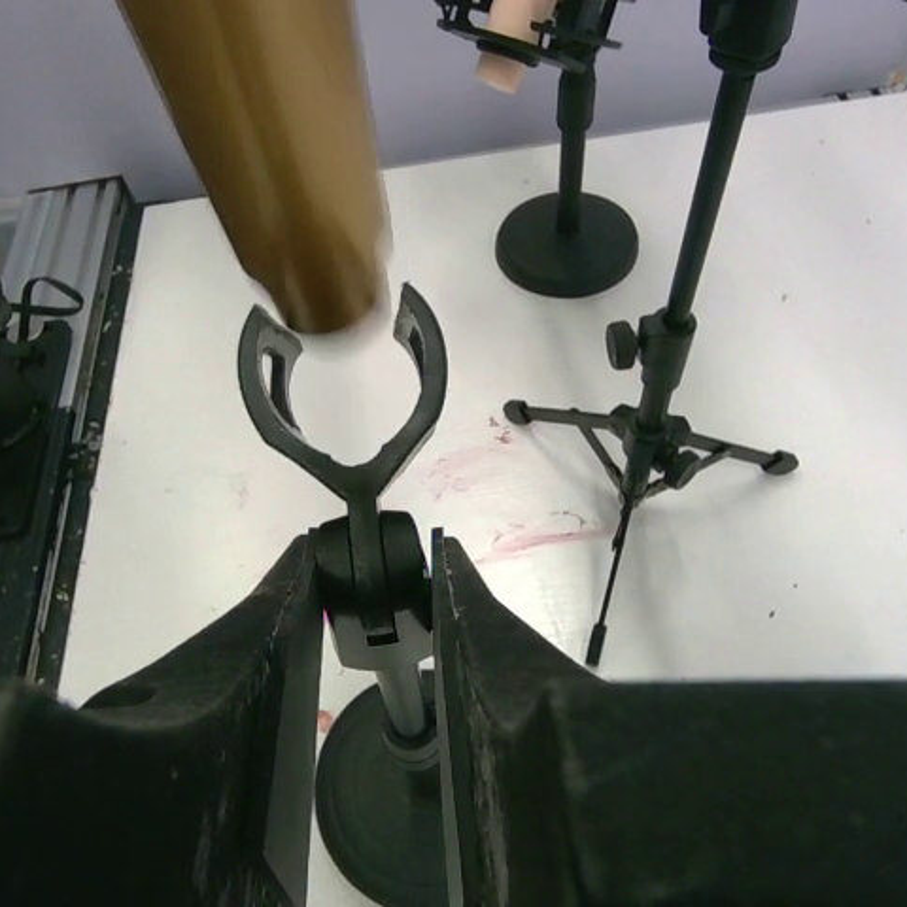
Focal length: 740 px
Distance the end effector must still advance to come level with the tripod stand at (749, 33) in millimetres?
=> 156 mm.
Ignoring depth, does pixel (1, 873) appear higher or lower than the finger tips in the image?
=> In the image, pixel (1, 873) appears lower than the finger tips.
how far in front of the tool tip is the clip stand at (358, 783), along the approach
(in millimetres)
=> 35 mm ahead.
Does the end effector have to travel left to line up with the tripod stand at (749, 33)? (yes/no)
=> No.
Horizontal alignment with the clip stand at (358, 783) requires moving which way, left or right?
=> The clip stand at (358, 783)? left.
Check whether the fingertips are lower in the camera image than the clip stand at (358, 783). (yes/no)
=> No.
